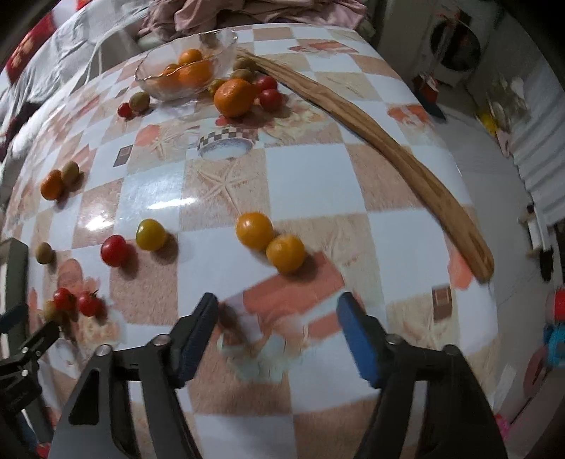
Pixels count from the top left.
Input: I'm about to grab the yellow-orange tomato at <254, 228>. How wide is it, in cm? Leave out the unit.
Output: 2
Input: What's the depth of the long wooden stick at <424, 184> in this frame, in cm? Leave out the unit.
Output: 14
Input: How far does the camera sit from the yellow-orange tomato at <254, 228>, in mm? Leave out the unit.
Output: 122
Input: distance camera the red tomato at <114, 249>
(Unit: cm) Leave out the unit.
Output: 12
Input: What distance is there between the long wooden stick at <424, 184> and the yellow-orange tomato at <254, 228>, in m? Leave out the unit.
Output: 0.13
